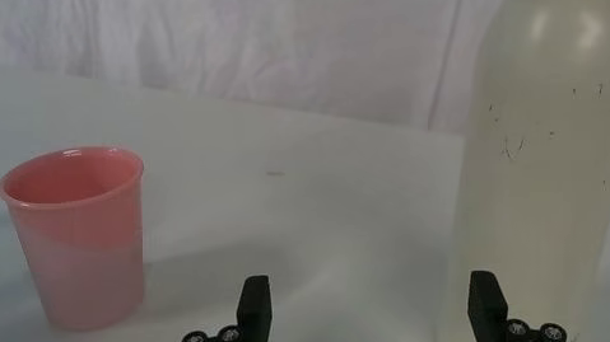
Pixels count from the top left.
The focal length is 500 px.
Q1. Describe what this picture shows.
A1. A pink cup stands on the left of a pale surface and a large, cloudy, bottle-like object with dark scratches stands on the right, with two black gripper fingers at the bottom and whitish fabric behind.

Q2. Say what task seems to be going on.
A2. The gripper seems to be approaching the tabletop objects, perhaps to pick up the bottle-like one or the cup.

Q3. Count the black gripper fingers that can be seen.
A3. Two fingers

Q4. Depth to the pink cup at pixel column 74, row 234, please. I need it in cm.
A4. About 24.1 centimeters

